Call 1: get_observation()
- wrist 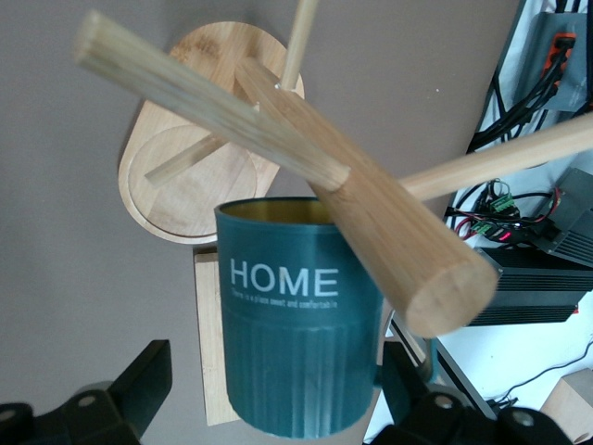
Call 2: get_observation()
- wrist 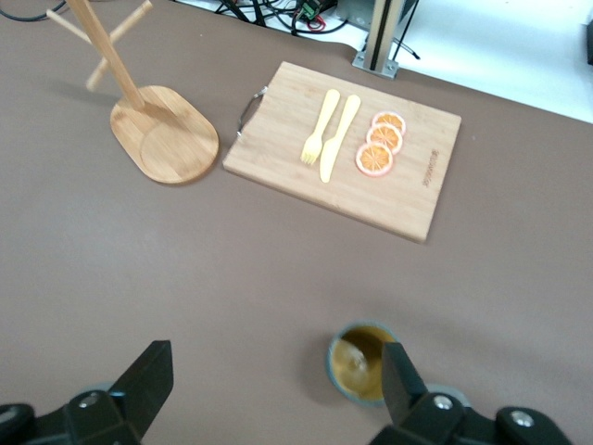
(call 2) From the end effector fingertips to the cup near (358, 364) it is 13.0 inches.
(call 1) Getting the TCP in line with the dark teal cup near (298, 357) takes 0.4 inches to the right and 0.5 inches up.
